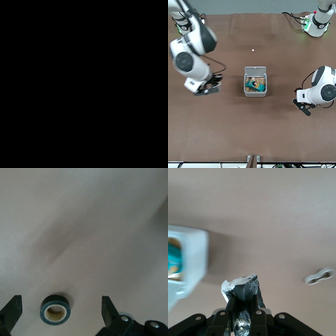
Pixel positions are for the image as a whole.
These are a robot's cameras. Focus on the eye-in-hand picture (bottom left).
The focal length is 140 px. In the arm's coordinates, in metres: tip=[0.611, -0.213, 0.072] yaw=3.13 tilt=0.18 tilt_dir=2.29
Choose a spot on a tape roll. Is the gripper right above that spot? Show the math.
Tape roll: at (55, 309)
Going straight down, the gripper lands at: (59, 280)
Offset right in the image ~ -0.009 m
Offset up in the image ~ -0.056 m
Image right, in the arm's axes = (cos(yaw), sin(yaw)) = (cos(3.13), sin(3.13)) = (-1.000, 0.012)
Image up, in the arm's axes = (-sin(yaw), cos(yaw)) = (-0.012, -1.000)
Move = offset right * image right + offset up * image up = -0.009 * (-1.000, 0.012) + (-0.056) * (-0.012, -1.000) = (0.010, 0.056) m
Target = tip + move = (0.611, -0.213) + (0.010, 0.056) = (0.621, -0.157) m
Length of the move = sqrt(0.010**2 + 0.056**2) = 0.057 m
Lined up (within 0.02 m)? 0.057 >= 0.02, so no
